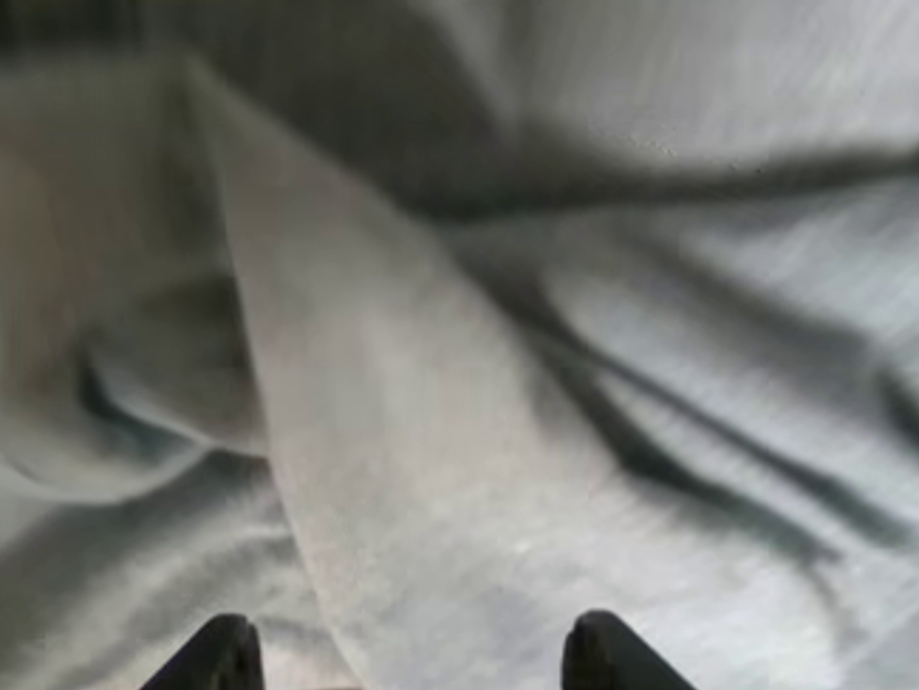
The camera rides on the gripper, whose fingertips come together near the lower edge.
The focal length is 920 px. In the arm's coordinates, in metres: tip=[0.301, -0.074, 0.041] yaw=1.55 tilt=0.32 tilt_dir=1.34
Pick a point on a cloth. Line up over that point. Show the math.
Cloth: pixel (643, 289)
Spot straight below the gripper: (334, 473)
Offset right in the image ~ 0.051 m
Offset up in the image ~ 0.014 m
Image right, in the arm's axes = (cos(yaw), sin(yaw)) = (cos(1.55), sin(1.55)) = (0.021, 1.000)
Image up, in the arm's axes = (-sin(yaw), cos(yaw)) = (-1.000, 0.021)
Move = offset right * image right + offset up * image up = 0.051 * (0.021, 1.000) + 0.014 * (-1.000, 0.021) = (-0.013, 0.051) m
New position = tip + move = (0.301, -0.074) + (-0.013, 0.051) = (0.288, -0.023) m
Length of the move = sqrt((-0.013)**2 + 0.051**2) = 0.053 m
Lined up to begin with (within 0.02 m)? 0.053 >= 0.02, so no
